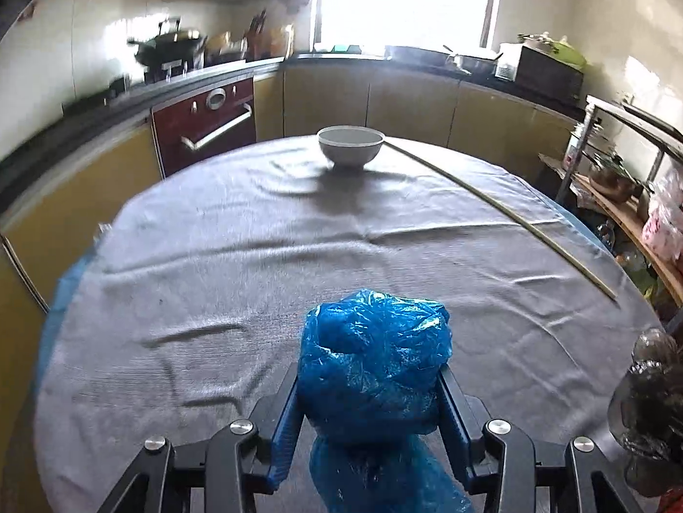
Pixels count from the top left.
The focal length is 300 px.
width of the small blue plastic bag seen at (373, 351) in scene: 49 mm
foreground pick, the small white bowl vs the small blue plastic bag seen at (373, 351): The small blue plastic bag
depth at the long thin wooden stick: 459 mm
